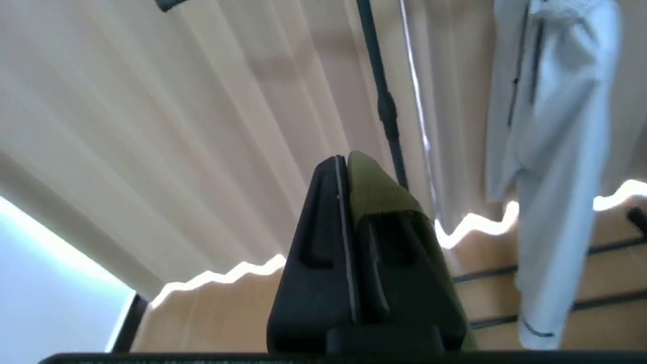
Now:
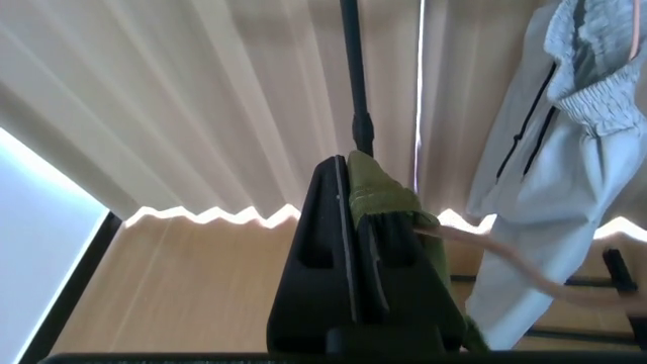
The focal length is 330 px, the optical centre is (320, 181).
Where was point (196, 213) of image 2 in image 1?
[224, 273]
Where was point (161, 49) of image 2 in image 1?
[185, 106]
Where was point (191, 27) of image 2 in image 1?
[212, 80]
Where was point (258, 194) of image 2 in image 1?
[282, 237]
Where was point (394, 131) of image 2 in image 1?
[402, 139]
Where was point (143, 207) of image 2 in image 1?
[168, 284]
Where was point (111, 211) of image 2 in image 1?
[137, 293]
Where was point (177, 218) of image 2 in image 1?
[205, 286]
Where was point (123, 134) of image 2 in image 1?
[149, 203]
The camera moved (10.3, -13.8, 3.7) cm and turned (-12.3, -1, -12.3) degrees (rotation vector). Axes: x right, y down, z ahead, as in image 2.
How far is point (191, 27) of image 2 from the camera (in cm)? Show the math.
In image 1: (212, 80)
Lens distortion: small
With the camera's turn undone = (212, 80) rotated by (12.3, 1, 12.3) degrees = (242, -26)
Parallax in y = -26 - 27 = -53 px
Pixels from centre = -26 - 181 = -207 px
Depth = (focal length × move down - pixels from centre × move ahead) / parallax = (330 × (-13.8) - (-207) × 3.7) / (-53) = (-4554 - (-765.9)) / (-53) = -3788.1 / (-53) = 71.5 cm
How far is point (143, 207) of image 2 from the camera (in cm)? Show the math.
In image 1: (168, 284)
Lens distortion: small
With the camera's turn undone = (168, 284) rotated by (12.3, 1, 12.3) degrees = (169, 178)
Parallax in y = 178 - 207 = -29 px
Pixels from centre = 178 - 181 = -3 px
Depth = (focal length × move down - pixels from centre × move ahead) / parallax = (330 × (-13.8) - (-3) × 3.7) / (-29) = (-4554 - (-11.1)) / (-29) = -4542.9 / (-29) = 156.7 cm
